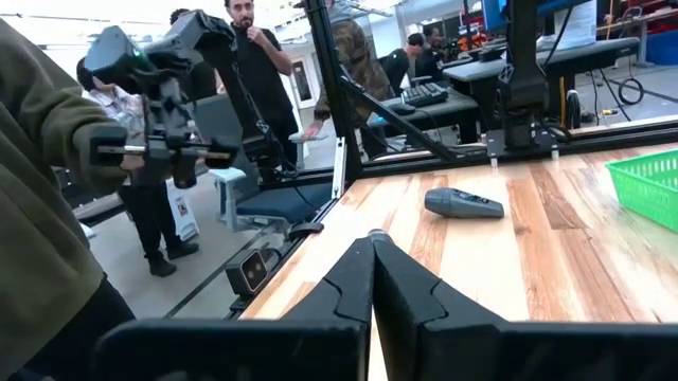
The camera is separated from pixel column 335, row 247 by 0.529 m.
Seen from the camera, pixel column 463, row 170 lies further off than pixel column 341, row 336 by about 0.669 m.
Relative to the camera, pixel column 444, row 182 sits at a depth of 0.668 m.
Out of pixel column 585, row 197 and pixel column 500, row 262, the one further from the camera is pixel column 585, row 197.
